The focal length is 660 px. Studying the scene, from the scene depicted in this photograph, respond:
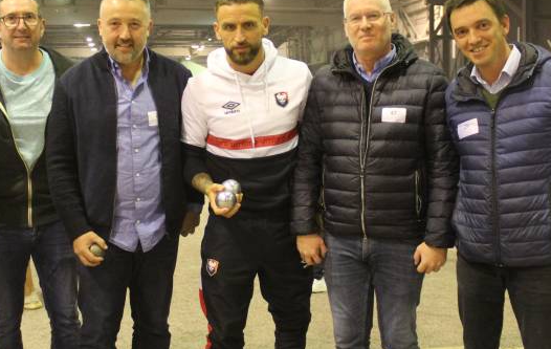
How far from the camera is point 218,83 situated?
10.8ft

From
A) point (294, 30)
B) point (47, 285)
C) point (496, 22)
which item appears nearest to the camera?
point (496, 22)

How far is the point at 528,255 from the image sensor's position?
2.87m

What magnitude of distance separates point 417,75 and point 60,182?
1773 mm

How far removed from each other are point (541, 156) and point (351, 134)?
0.81 metres

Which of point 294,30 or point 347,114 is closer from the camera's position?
point 347,114

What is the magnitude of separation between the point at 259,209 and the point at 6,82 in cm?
150

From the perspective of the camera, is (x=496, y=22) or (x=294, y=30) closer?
(x=496, y=22)

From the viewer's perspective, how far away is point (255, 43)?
3207 millimetres

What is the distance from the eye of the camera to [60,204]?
3.15 metres

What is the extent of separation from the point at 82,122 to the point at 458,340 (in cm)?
330

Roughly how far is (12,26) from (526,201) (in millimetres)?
2610

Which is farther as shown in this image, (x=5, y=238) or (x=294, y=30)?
(x=294, y=30)

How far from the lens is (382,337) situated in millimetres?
3320

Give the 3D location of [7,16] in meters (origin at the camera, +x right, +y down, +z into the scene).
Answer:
(-1.38, -0.82, 3.31)

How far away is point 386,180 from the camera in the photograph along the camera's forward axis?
10.2 feet

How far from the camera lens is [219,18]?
10.4 ft

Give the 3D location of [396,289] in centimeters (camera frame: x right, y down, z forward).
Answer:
(57, 54, 320)

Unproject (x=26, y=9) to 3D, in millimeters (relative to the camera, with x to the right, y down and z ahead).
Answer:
(-1294, -856, 3338)

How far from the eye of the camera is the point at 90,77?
318cm

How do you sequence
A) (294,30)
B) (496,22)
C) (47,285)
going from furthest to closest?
(294,30)
(47,285)
(496,22)

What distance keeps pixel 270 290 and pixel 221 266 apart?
30cm

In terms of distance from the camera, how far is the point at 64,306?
350cm
